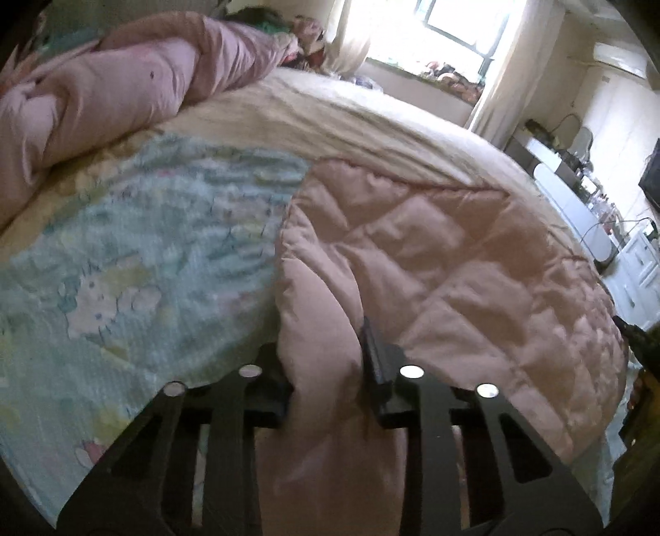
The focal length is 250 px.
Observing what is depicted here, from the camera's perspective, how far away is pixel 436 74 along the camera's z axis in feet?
6.27

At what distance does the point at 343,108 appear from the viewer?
0.73m

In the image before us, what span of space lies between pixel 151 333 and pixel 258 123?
1.582 feet

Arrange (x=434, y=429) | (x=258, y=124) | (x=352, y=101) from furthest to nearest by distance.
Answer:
(x=352, y=101) > (x=258, y=124) > (x=434, y=429)

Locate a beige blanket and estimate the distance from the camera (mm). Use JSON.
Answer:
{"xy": [371, 123], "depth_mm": 681}

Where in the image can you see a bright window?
[461, 24]

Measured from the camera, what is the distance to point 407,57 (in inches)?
77.06

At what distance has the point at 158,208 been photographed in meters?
0.26

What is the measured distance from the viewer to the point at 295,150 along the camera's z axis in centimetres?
42.2

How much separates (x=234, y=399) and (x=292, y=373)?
0.066 feet

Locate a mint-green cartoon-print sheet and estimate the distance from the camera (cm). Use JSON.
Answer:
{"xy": [136, 247], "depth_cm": 22.0}

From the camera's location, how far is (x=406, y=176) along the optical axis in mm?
467

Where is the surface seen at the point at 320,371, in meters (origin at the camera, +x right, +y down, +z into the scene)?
(-0.003, 0.034, 0.075)

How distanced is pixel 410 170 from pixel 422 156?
0.14 meters

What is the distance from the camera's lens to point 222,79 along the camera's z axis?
1.759 ft

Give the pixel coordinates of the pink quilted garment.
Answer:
(433, 256)

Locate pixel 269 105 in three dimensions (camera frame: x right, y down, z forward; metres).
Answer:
(-0.168, -0.440, 0.595)

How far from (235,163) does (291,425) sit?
38.3 centimetres

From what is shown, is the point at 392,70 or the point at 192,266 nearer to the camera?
the point at 192,266

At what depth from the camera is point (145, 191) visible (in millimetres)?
273

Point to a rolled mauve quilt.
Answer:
(123, 83)

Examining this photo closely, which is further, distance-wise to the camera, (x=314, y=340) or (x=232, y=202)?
(x=232, y=202)
